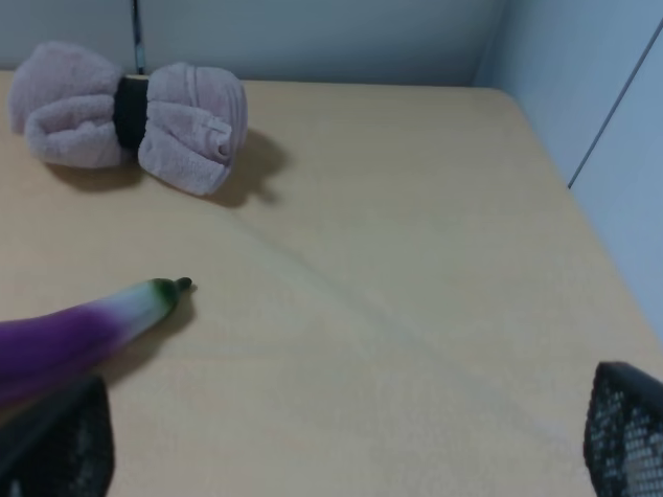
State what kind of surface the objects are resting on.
a flat tan tabletop
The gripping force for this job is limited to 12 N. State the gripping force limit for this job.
12 N
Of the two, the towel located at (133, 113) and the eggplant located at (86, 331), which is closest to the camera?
the eggplant
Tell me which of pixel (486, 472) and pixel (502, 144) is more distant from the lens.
pixel (502, 144)
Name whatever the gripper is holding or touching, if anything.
nothing
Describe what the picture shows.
A bundled light purple-grey towel with a black band and a purple eggplant with a white and green end lie on a tan surface, with dark gripper fingertips at the lower corners.
